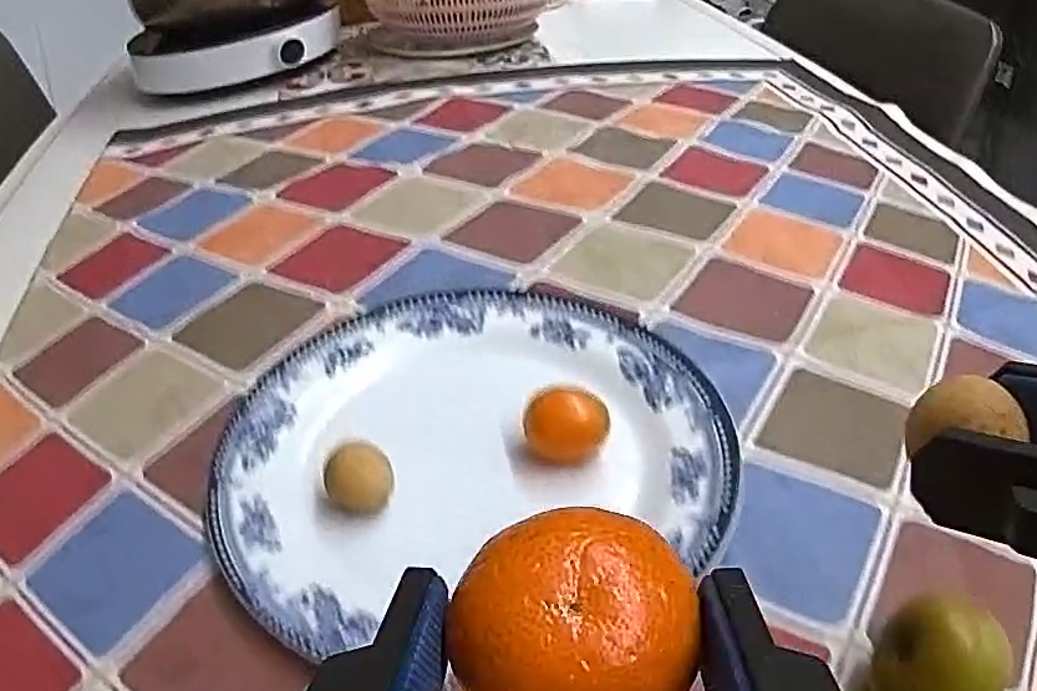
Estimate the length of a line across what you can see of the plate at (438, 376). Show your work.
Actual size ~ 22.0 cm
Edge pixels: (207, 514), (720, 399)
Size in the image = sqrt((720 - 207)**2 + (514 - 399)**2) = 526 px
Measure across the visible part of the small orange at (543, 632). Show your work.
Actual size ~ 3.7 cm
Edge pixels: (446, 632), (699, 632)
Size in the image = 699 - 446 = 253 px
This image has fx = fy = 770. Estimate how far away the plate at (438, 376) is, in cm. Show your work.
Depth = focal length * actual size / size in the image = 770 * 22.0 / 526 = 32.2 cm
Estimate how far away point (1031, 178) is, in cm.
147.3
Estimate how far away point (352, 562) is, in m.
0.274
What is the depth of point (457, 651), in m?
0.108
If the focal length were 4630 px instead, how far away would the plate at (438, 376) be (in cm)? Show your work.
Depth = focal length * actual size / size in the image = 4630 * 22.0 / 526 = 193.7 cm
